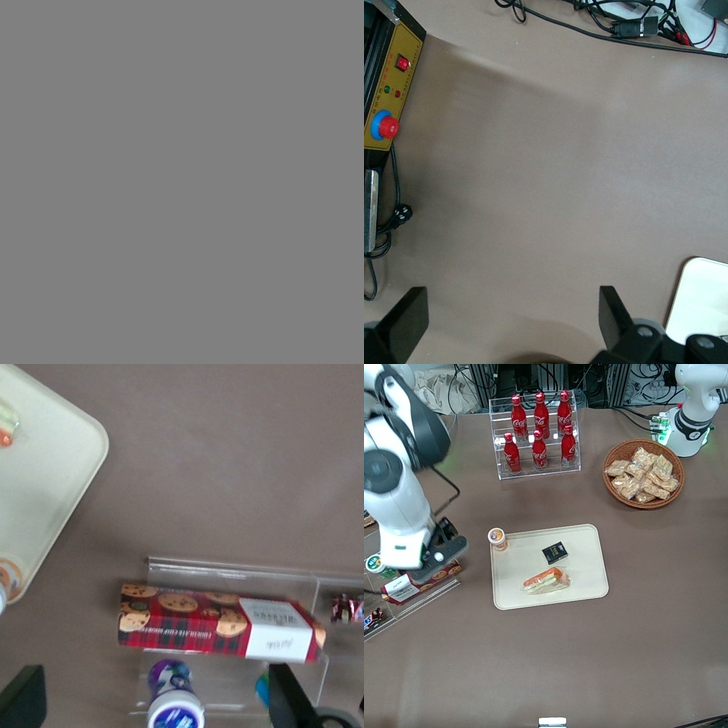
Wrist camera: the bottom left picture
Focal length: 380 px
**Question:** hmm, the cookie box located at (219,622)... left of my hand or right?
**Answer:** Right.

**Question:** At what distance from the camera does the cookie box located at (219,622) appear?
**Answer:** 41.9 cm.

